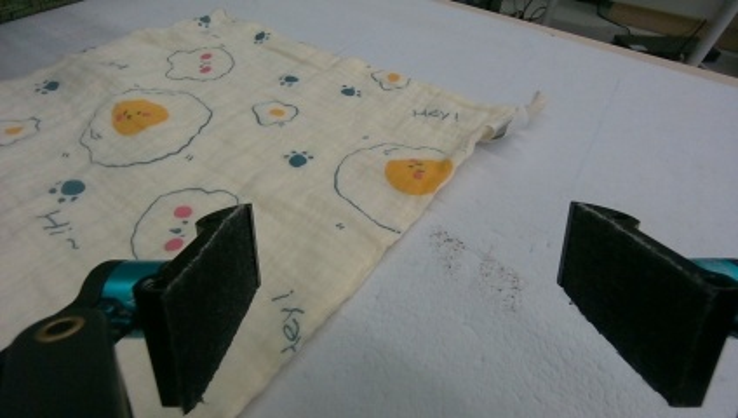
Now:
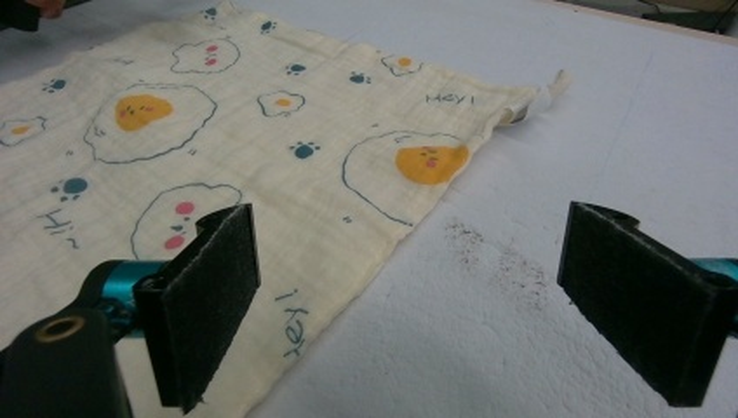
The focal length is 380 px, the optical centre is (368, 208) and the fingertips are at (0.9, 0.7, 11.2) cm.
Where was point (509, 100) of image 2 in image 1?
[490, 117]
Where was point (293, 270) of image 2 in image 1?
[289, 273]
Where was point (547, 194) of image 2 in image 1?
[523, 206]
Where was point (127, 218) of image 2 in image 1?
[126, 220]
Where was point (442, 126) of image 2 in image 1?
[428, 140]
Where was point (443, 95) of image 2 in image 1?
[429, 110]
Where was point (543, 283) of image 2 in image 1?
[519, 287]
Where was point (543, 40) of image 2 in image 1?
[522, 62]
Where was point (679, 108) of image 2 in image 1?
[643, 130]
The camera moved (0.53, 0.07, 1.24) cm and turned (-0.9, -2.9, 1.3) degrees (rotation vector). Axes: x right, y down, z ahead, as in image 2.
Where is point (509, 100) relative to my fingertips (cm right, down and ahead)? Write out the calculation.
In image 1: (490, 117)
Lens distortion: small
With the camera's turn undone = (490, 117) rotated by (0.9, 2.9, -1.3) degrees = (510, 106)
Disparity in y = 106 - 100 = 6 px, too small to triangulate
Depth ≈ 24.1 cm
Right of the camera = (x - centre x) * depth / focal length = (509 - 368) * 24.1 / 380 = 8.9 cm
Down from the camera = (y - centre y) * depth / focal length = (100 - 208) * 24.1 / 380 = -6.8 cm
Offset = (right, down, depth) - fingertips = (8.9, -6.8, 24.1) - (0.9, 0.7, 11.2) = (8.0, -7.5, 12.9) cm
If I closed now, would that point be between the fingertips? no
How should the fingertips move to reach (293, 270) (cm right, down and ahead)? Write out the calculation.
In image 1: (289, 273)
Lens distortion: small
With the camera's turn undone = (289, 273) rotated by (0.9, 2.9, -1.3) degrees = (310, 268)
Disparity in x = 310 - 293 = 17 px
Pixels from centre = 310 - 368 = -58 px
Depth = (focal length * move right - pixels from centre * move ahead) / disparity = (380 * 0.53 - (-58) * 1.24) / 17 = (201.4 - (-71.92)) / 17 = 273.32 / 17 = 16.1 cm
Right of the camera = (x - centre x) * depth / focal length = (293 - 368) * 16.1 / 380 = -3.2 cm
Down from the camera = (y - centre y) * depth / focal length = (270 - 208) * 16.1 / 380 = 2.6 cm
Offset = (right, down, depth) - fingertips = (-3.2, 2.6, 16.1) - (0.9, 0.7, 11.2) = (-4.1, 1.9, 4.9) cm
If I closed now, would that point be between the fingertips? no
